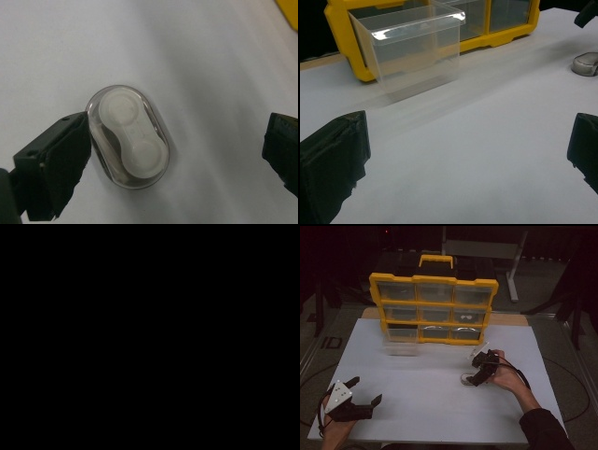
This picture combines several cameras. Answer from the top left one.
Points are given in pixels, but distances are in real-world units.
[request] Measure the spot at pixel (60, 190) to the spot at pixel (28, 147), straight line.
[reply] approx. 18 mm
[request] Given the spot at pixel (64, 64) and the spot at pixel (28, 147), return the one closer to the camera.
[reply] the spot at pixel (28, 147)
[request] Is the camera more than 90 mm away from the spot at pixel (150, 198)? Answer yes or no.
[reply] yes
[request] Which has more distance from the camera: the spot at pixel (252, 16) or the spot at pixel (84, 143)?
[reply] the spot at pixel (252, 16)
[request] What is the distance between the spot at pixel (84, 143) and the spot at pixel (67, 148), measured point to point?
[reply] approx. 12 mm
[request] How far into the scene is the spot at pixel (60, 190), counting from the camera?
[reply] approx. 68 mm
